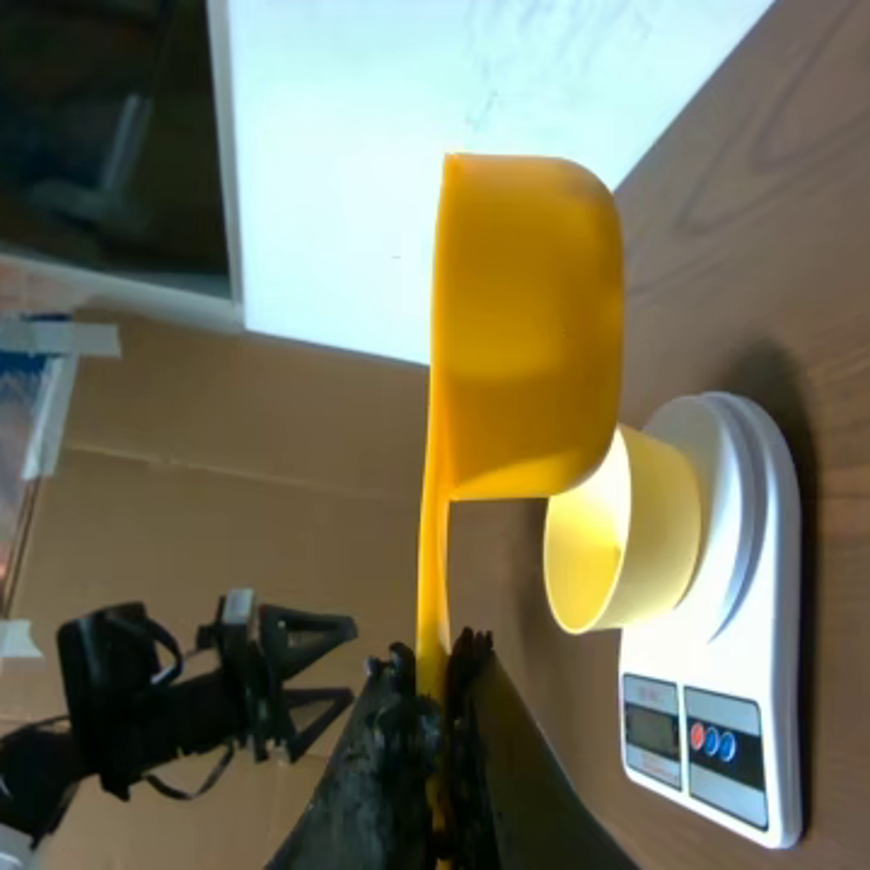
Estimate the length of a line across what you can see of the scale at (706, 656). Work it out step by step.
Actual size ≈ 21.3 cm
Edges: (707, 395), (711, 820)
Size in pixels = √((711 − 707)² + (820 − 395)²) = 425 px
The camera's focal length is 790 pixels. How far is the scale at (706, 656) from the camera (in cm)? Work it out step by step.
Distance from the camera = focal length × actual size / size in pixels = 790 × 21.3 / 425 = 39.6 cm
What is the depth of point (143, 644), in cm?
61.5
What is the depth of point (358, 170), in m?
0.760
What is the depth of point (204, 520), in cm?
115.4
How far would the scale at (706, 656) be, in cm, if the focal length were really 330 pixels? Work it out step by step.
Distance from the camera = focal length × actual size / size in pixels = 330 × 21.3 / 425 = 16.5 cm
